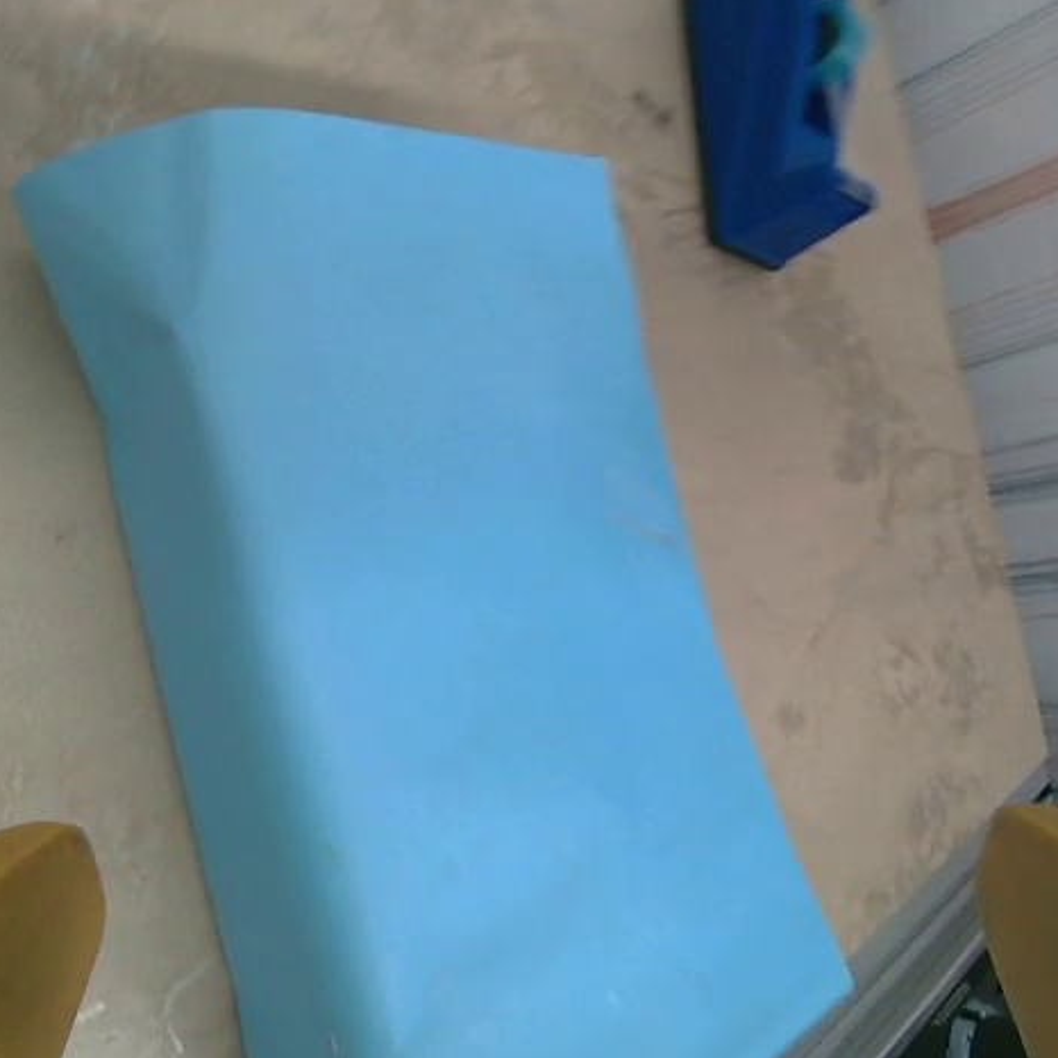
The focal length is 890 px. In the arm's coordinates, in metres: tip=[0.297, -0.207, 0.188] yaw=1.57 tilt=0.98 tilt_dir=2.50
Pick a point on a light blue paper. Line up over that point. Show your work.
Light blue paper: at (498, 854)
Where the gripper would land: (62, 806)
Error right in the picture ≈ 0.078 m
Error up in the picture ≈ -0.009 m
Picture right, in the arm's axes = (cos(yaw), sin(yaw)) = (cos(1.57), sin(1.57)) = (0.001, 1.000)
Picture up, in the arm's axes = (-sin(yaw), cos(yaw)) = (-1.000, 0.001)
Move = error right × picture right + error up × picture up = 0.078 × (0.001, 1.000) + (-0.009) × (-1.000, 0.001) = (0.009, 0.078) m
Goal = tip + move = (0.297, -0.207) + (0.009, 0.078) = (0.306, -0.129) m
Length of the move = √(0.009² + 0.078²) = 0.079 m
Lined up before moving (within 0.02 m)? 0.079 ≥ 0.02, so no
